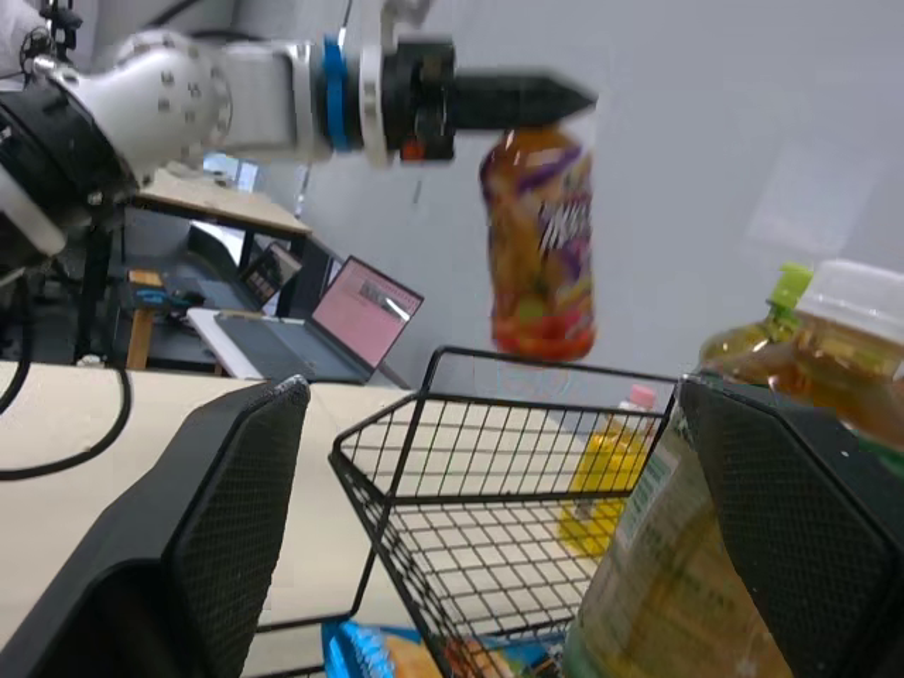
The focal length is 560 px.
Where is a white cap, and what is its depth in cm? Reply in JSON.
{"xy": [855, 295], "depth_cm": 13.0}
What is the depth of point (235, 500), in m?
0.07
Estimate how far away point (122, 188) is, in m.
0.27
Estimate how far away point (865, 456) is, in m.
0.07
